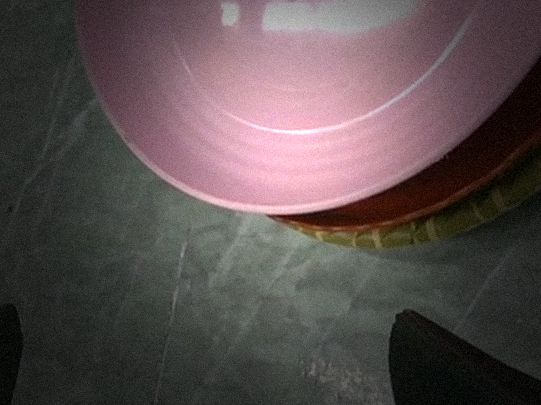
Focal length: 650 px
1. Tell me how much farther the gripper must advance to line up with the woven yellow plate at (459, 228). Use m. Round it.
0.05 meters
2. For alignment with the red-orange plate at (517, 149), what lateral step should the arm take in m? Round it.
0.09 meters right
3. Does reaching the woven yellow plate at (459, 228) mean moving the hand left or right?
right
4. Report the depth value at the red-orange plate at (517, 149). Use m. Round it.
0.18 meters
